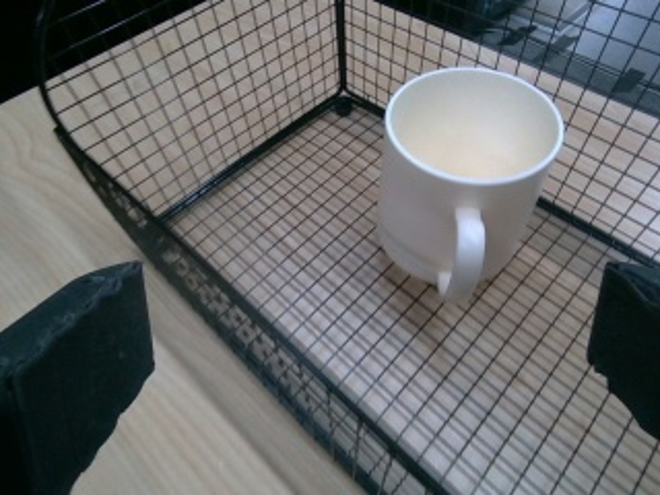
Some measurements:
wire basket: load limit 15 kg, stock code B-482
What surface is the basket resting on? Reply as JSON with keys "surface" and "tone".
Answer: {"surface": "wood-grain tabletop", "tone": "light"}
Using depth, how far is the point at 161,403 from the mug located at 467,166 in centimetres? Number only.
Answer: 21.8
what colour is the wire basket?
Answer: The wire basket is black.
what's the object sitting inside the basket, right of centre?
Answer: a mug
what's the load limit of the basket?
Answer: 15 kg
